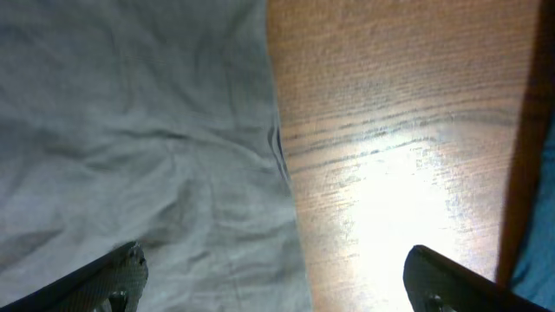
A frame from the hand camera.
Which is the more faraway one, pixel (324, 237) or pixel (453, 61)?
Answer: Pixel (324, 237)
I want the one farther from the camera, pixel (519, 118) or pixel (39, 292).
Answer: Pixel (519, 118)
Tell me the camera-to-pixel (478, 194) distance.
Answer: 179 mm
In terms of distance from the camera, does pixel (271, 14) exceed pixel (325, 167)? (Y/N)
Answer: N
